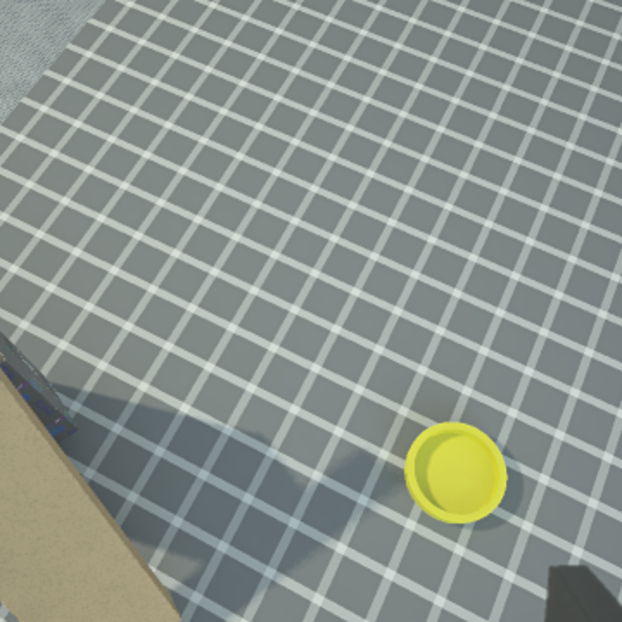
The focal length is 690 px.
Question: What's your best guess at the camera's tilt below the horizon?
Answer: Roughly 66°

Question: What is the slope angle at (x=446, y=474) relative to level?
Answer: Roughly 0°

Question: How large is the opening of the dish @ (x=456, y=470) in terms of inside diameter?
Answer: Roughly 51 mm

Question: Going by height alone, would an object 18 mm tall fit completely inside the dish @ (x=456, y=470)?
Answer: No

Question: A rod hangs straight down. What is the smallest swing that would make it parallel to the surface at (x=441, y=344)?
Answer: Roughly 90°

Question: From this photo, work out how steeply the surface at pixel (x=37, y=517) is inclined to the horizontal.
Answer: Roughly 48°

